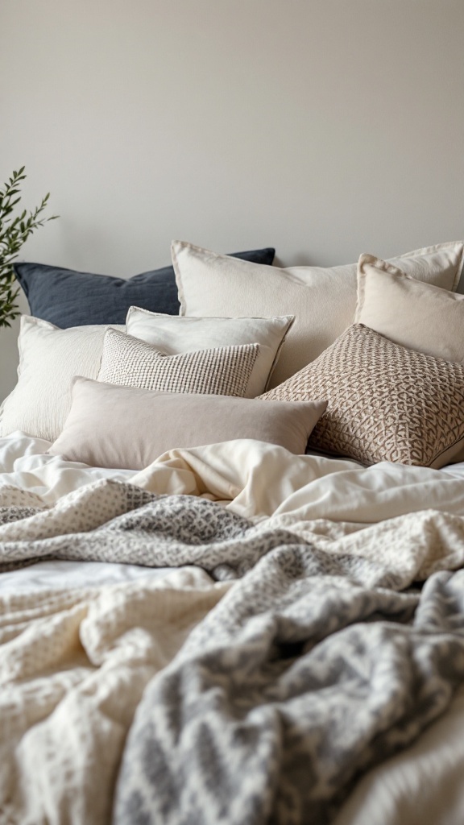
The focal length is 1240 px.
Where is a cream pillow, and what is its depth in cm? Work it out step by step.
Pixel: (170, 422)
Edge pixels: (64, 430), (321, 412)
Size in the image = √((321 − 64)² + (430 − 412)²) = 258 px
Actual size ≈ 50.9 cm
Depth = focal length × actual size ÷ size in the image = 1240 × 50.9 ÷ 258 = 244.6 cm
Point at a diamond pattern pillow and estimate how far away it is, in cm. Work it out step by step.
Pixel: (176, 367)
Edge pixels: (101, 361), (250, 374)
Size in the image = √((250 − 101)² + (374 − 361)²) = 150 px
Actual size ≈ 32.2 cm
Depth = focal length × actual size ÷ size in the image = 1240 × 32.2 ÷ 150 = 266.2 cm
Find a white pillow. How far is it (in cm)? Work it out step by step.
Pixel: (214, 337)
Edge pixels: (127, 321), (279, 348)
Size in the image = √((279 − 127)² + (348 − 321)²) = 154 px
Actual size ≈ 35.5 cm
Depth = focal length × actual size ÷ size in the image = 1240 × 35.5 ÷ 154 = 285.8 cm
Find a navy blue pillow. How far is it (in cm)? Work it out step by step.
Pixel: (103, 292)
Edge pixels: (29, 300), (271, 263)
Size in the image = √((271 − 29)² + (300 − 263)²) = 245 px
Actual size ≈ 63.7 cm
Depth = focal length × actual size ÷ size in the image = 1240 × 63.7 ÷ 245 = 322.4 cm
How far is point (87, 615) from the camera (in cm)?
167.4
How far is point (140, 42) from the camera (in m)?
3.450
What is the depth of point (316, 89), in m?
3.276
